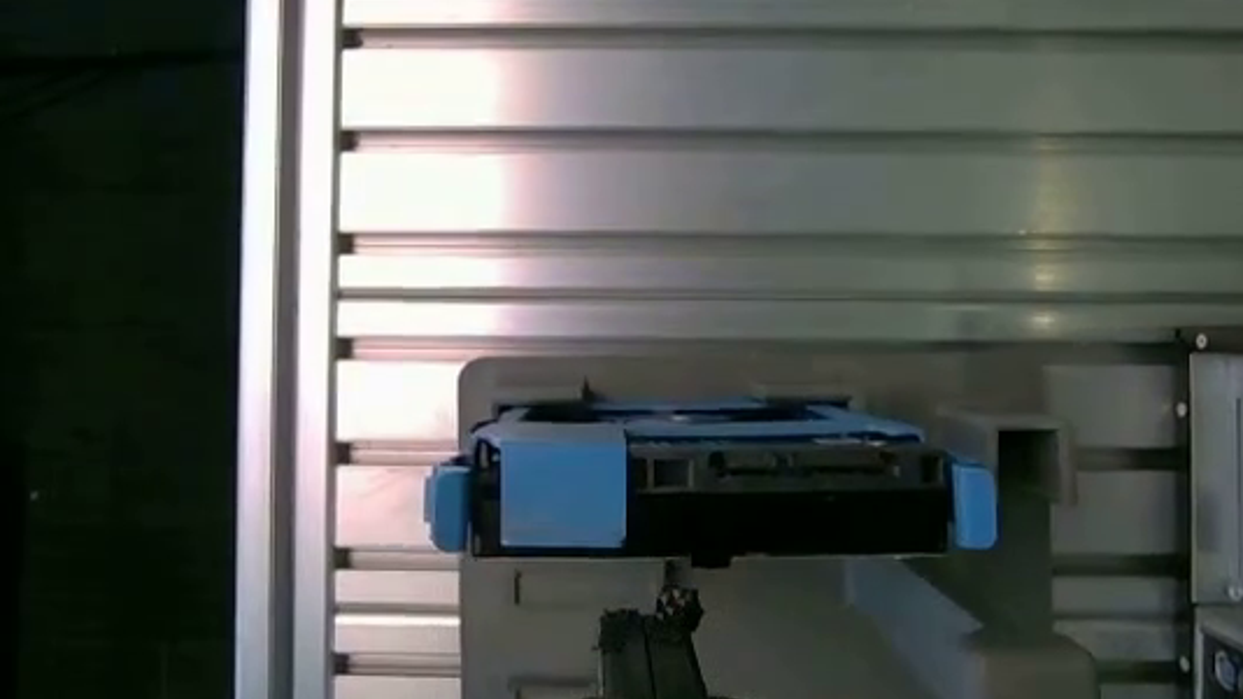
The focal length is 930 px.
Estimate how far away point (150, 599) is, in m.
1.160
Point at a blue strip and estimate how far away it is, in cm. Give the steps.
Location: (974, 490)
Endpoints: (975, 464), (975, 548)
Size in pixels = 548 - 464 = 84 px
Physical size ≈ 1.7 cm
Distance = focal length · physical size / size in pixels = 930 · 1.7 / 84 = 18.8 cm
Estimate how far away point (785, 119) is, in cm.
35.0
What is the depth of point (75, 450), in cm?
116.9
